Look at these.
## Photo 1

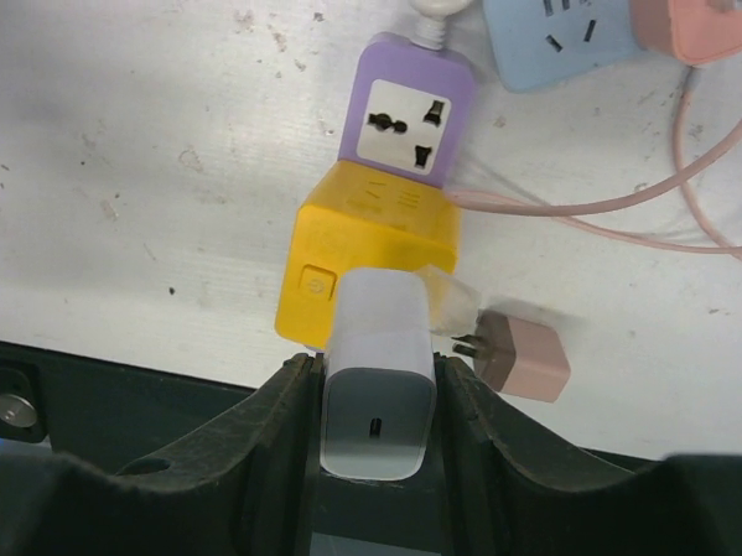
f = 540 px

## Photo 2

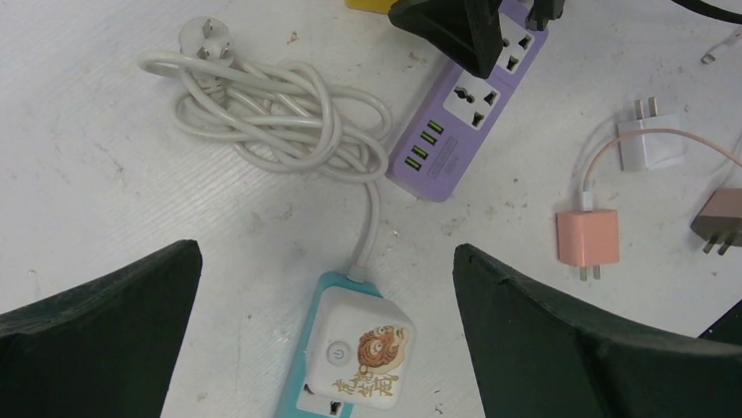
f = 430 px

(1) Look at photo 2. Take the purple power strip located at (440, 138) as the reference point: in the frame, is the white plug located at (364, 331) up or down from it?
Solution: down
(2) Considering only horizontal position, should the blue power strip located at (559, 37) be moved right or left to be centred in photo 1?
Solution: left
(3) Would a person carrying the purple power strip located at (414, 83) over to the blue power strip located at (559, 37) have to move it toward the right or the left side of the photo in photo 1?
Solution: right
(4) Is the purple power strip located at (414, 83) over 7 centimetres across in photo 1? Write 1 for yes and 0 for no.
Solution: 0
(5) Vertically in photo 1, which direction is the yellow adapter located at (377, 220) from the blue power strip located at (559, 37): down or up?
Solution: down
